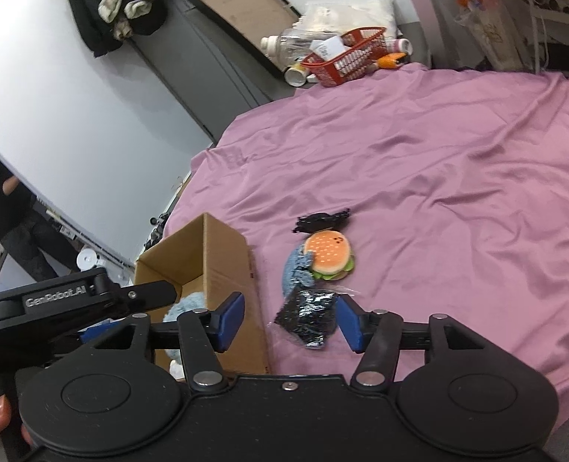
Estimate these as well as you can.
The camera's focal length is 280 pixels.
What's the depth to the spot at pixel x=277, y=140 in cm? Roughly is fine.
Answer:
about 50 cm
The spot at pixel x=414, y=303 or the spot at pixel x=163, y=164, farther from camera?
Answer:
the spot at pixel x=163, y=164
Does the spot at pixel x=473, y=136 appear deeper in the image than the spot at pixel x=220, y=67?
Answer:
no
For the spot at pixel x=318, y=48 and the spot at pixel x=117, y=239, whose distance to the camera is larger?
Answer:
the spot at pixel x=117, y=239
